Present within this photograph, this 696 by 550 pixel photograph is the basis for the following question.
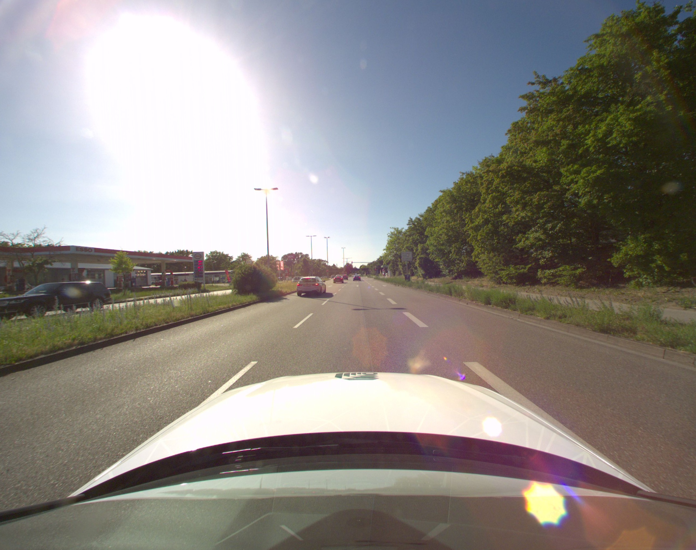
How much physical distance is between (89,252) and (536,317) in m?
47.9

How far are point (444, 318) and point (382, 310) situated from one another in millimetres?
2769

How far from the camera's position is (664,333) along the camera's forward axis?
475 cm

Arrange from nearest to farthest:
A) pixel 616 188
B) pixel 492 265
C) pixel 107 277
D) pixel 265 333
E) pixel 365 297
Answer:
pixel 265 333
pixel 616 188
pixel 365 297
pixel 492 265
pixel 107 277

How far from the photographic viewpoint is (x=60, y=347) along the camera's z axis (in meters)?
5.15

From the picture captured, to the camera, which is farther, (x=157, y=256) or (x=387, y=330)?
(x=157, y=256)

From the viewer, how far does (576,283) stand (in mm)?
12442

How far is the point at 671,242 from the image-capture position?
902 cm

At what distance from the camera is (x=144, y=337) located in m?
6.43

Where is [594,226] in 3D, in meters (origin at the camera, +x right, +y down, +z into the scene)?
(14.01, -2.68, 15.07)

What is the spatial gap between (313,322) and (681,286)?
12.5 m

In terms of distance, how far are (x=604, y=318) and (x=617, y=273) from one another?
8153 millimetres

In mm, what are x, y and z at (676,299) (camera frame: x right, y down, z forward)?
(9853, 778, 7920)

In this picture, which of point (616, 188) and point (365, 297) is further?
point (365, 297)

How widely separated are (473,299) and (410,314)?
4.45 metres

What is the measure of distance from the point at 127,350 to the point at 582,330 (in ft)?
33.2

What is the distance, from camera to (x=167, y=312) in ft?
28.8

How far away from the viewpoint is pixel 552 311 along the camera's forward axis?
25.4 ft

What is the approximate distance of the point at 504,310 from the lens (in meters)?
9.47

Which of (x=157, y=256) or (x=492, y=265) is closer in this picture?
(x=492, y=265)

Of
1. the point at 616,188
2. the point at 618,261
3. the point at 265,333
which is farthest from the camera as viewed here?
the point at 618,261

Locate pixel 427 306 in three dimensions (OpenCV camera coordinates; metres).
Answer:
(3.41, 1.50, 11.88)

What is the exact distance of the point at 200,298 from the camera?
11.9 metres
